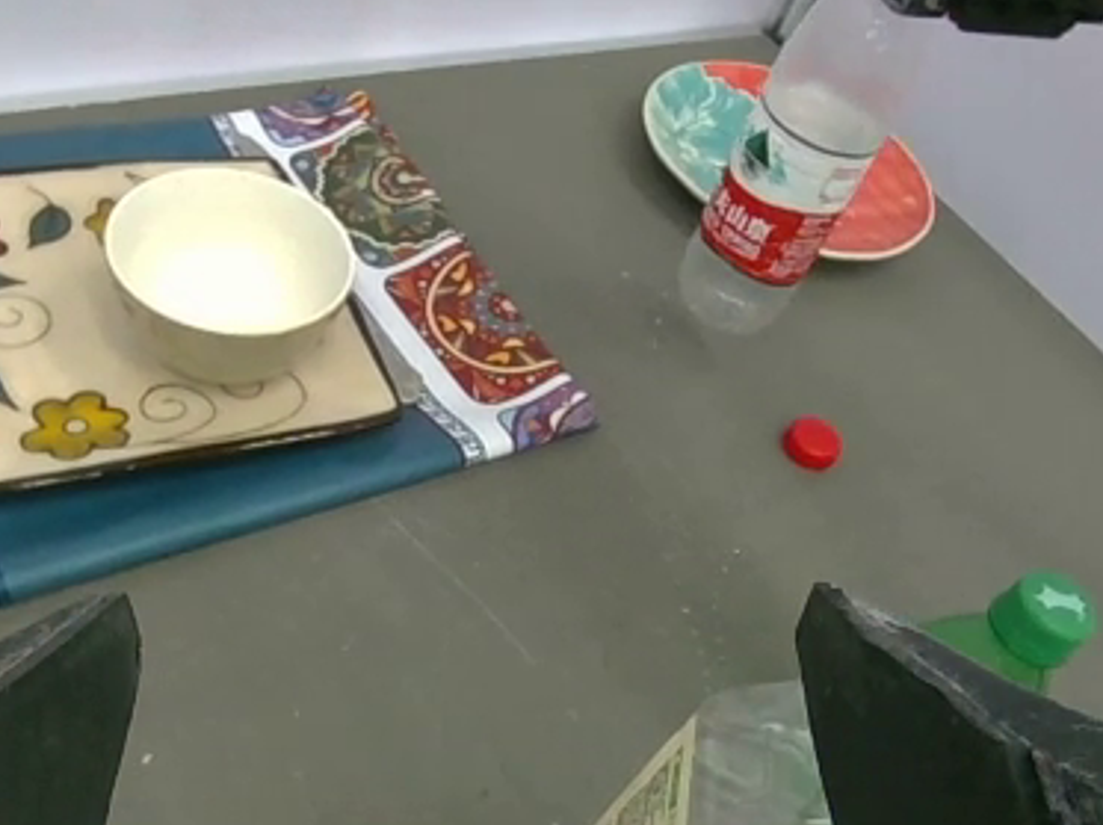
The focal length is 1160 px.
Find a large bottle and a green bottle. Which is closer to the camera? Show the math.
Large bottle: pixel (844, 69), depth: about 55.2 cm
Green bottle: pixel (1042, 622), depth: about 40.1 cm
Comparison: 40.1 < 55.2
Closer: green bottle
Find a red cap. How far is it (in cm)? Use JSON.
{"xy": [811, 439], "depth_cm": 65.4}
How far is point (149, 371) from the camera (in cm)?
56.5
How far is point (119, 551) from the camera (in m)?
0.503
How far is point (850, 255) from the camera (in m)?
0.760
